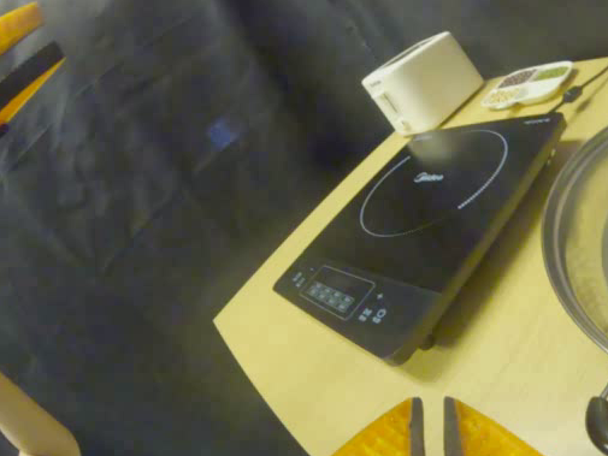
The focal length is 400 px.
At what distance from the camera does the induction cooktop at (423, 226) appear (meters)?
0.367 m
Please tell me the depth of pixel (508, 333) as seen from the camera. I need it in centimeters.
25.0 cm
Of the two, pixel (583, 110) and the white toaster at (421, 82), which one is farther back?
the white toaster at (421, 82)
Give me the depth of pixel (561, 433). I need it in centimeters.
16.3 cm
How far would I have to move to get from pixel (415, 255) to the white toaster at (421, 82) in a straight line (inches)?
18.6 in
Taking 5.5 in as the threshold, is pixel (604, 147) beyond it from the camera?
yes
